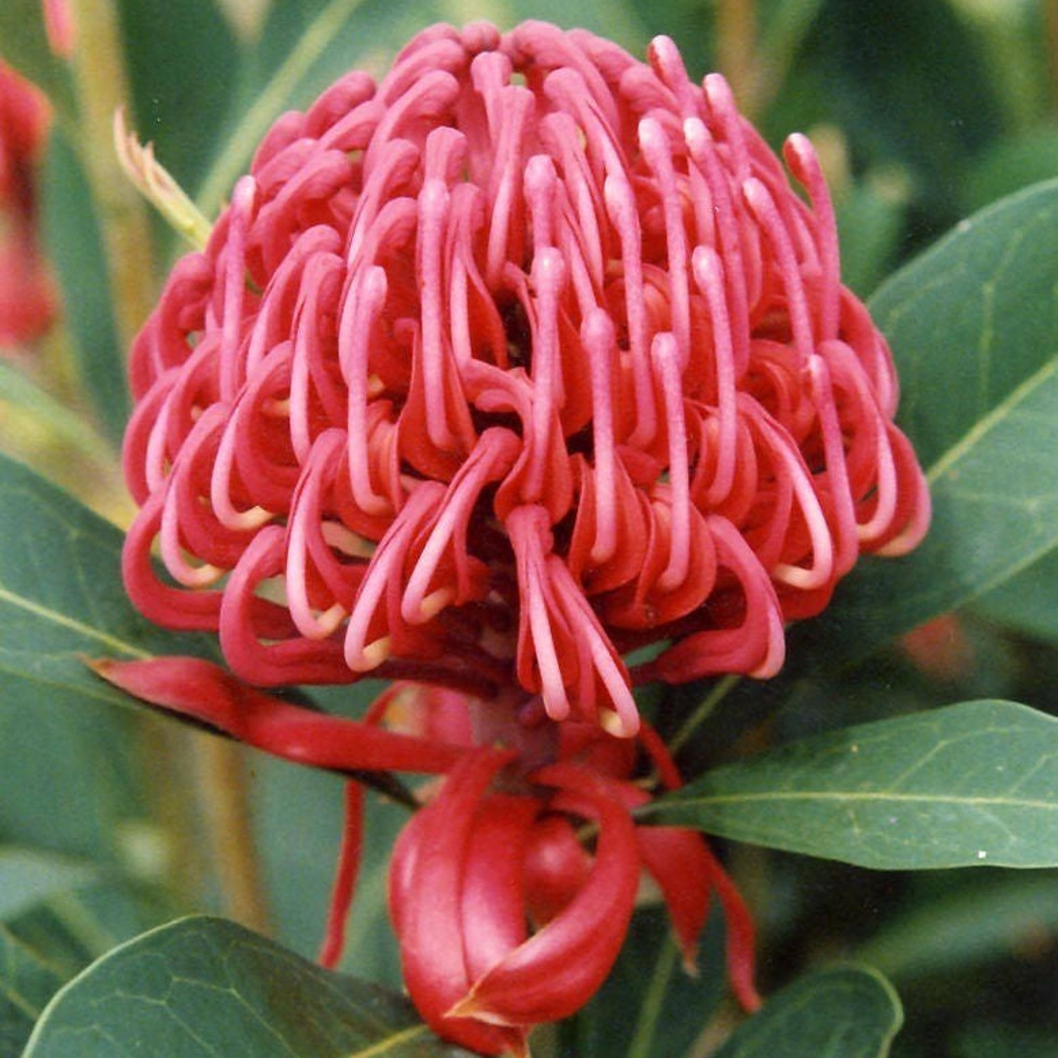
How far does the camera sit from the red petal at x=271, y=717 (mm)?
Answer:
332
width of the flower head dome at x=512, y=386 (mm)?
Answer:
96
